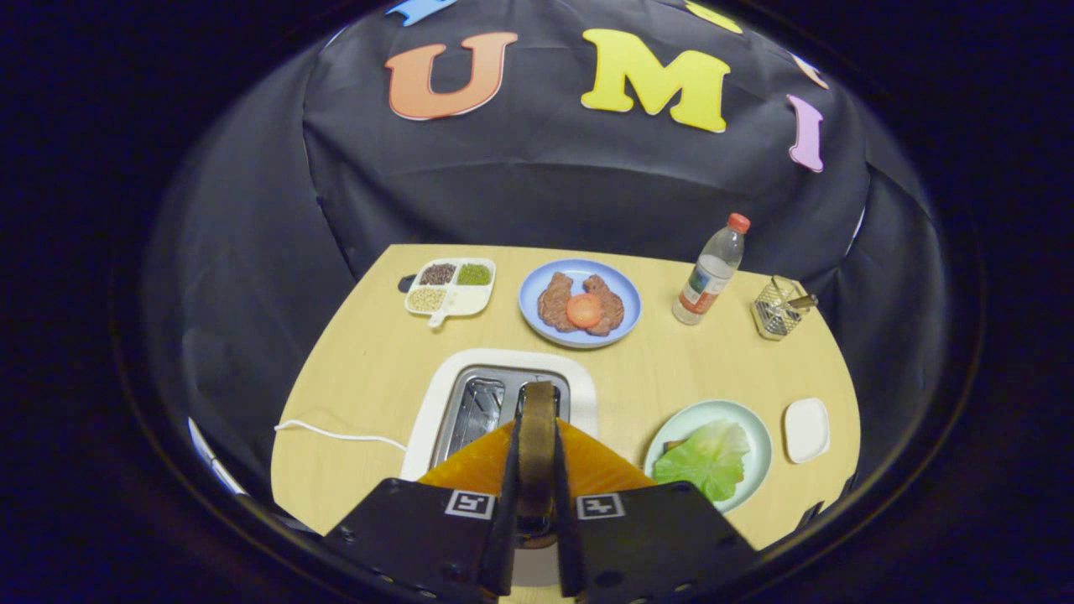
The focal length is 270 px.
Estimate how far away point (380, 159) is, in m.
0.476
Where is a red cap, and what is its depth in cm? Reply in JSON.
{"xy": [740, 223], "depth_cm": 28.8}
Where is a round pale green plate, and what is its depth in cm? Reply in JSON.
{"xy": [706, 412], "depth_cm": 29.4}
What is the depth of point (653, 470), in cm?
24.5
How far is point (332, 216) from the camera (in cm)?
56.7
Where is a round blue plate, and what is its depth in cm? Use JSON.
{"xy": [576, 267], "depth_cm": 51.9}
